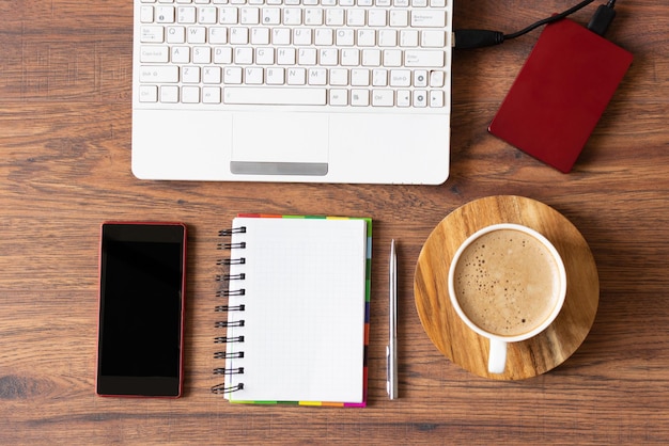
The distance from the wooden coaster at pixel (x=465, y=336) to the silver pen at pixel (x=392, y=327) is 6.1 centimeters.
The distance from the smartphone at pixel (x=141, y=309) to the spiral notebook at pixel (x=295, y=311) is 12.8 centimeters.
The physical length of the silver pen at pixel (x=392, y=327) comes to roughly 13.0 centimeters.
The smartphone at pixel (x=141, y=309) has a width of 6.8 centimeters.
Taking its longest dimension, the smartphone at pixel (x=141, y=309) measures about 14.5 centimeters.
